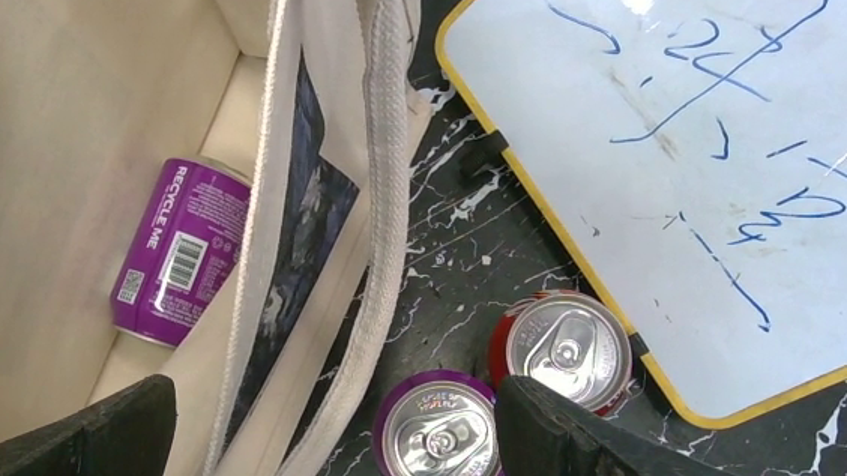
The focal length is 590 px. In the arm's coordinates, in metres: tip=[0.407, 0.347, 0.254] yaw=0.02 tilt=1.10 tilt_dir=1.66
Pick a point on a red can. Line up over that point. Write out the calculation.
Red can: at (562, 340)
Spot straight below the gripper: (378, 413)
Error right in the image ~ 0.083 m
Error up in the image ~ 0.031 m
Image right, in the arm's axes = (cos(yaw), sin(yaw)) = (cos(0.02), sin(0.02)) = (1.000, 0.020)
Image up, in the arm's axes = (-sin(yaw), cos(yaw)) = (-0.020, 1.000)
Move = error right * image right + error up * image up = 0.083 * (1.000, 0.020) + 0.031 * (-0.020, 1.000) = (0.082, 0.033) m
New position = tip + move = (0.407, 0.347) + (0.082, 0.033) = (0.489, 0.380) m
Length of the move = sqrt(0.082**2 + 0.033**2) = 0.088 m
Already lined up (within 0.02 m)? 0.088 >= 0.02, so no
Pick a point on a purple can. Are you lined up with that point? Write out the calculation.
Purple can: at (183, 250)
Spot straight below the gripper: (378, 413)
Error right in the image ~ -0.116 m
Error up in the image ~ 0.096 m
Image right, in the arm's axes = (cos(yaw), sin(yaw)) = (cos(0.02), sin(0.02)) = (1.000, 0.020)
Image up, in the arm's axes = (-sin(yaw), cos(yaw)) = (-0.020, 1.000)
Move = error right * image right + error up * image up = -0.116 * (1.000, 0.020) + 0.096 * (-0.020, 1.000) = (-0.118, 0.094) m
New position = tip + move = (0.407, 0.347) + (-0.118, 0.094) = (0.289, 0.441) m
Length of the move = sqrt((-0.118)**2 + 0.094**2) = 0.151 m
Lined up (within 0.02 m)? 0.151 >= 0.02, so no
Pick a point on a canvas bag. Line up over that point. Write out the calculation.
Canvas bag: at (33, 122)
Spot straight below the gripper: (378, 413)
Error right in the image ~ -0.158 m
Error up in the image ~ 0.134 m
Image right, in the arm's axes = (cos(yaw), sin(yaw)) = (cos(0.02), sin(0.02)) = (1.000, 0.020)
Image up, in the arm's axes = (-sin(yaw), cos(yaw)) = (-0.020, 1.000)
Move = error right * image right + error up * image up = -0.158 * (1.000, 0.020) + 0.134 * (-0.020, 1.000) = (-0.161, 0.131) m
New position = tip + move = (0.407, 0.347) + (-0.161, 0.131) = (0.246, 0.478) m
Length of the move = sqrt((-0.161)**2 + 0.131**2) = 0.208 m
Already lined up (within 0.02 m)? 0.208 >= 0.02, so no
